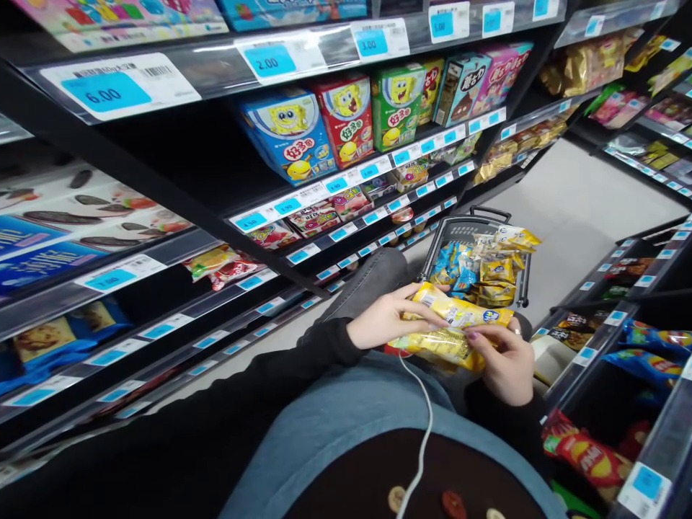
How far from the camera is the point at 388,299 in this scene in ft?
0.863

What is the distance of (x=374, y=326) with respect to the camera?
0.825 feet

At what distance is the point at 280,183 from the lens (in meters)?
0.417

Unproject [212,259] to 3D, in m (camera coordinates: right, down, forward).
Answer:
(-0.263, -0.001, 0.577)

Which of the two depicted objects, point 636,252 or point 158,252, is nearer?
point 158,252

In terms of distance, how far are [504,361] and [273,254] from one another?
1.720ft

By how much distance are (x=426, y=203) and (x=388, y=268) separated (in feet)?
1.731

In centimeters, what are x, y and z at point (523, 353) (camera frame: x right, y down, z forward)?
(19.0, 13.7, 21.2)

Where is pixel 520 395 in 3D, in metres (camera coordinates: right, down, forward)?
(0.174, 0.184, 0.198)

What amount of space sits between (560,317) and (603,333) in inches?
13.17

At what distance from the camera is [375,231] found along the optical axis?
88.2 cm

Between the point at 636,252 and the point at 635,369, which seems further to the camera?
the point at 636,252

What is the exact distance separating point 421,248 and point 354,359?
3.281ft

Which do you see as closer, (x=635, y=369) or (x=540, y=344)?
(x=635, y=369)

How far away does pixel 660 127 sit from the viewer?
0.877 m

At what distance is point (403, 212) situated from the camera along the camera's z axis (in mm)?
796

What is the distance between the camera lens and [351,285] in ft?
1.877

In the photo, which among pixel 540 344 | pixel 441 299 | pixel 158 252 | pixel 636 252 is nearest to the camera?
pixel 441 299

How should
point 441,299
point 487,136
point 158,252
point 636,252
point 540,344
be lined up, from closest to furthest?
point 441,299 < point 158,252 < point 487,136 < point 540,344 < point 636,252

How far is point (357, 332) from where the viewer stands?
0.256 metres

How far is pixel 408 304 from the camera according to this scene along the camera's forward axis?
0.253 metres

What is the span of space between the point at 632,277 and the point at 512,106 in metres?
1.174

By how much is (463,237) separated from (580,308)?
0.754 metres
